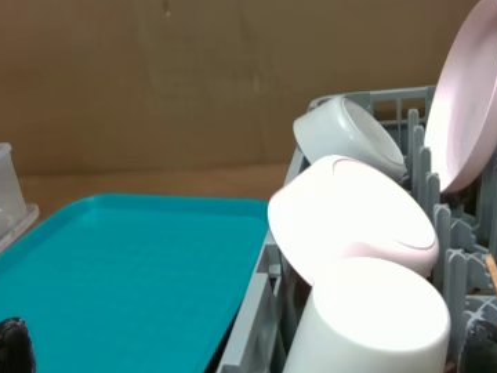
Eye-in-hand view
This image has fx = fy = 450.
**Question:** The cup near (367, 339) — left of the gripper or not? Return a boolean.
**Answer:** False

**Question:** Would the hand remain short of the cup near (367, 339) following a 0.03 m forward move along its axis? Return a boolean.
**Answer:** True

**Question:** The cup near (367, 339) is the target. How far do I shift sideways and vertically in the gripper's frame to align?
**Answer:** Right: 0.046 m, down: 0.052 m

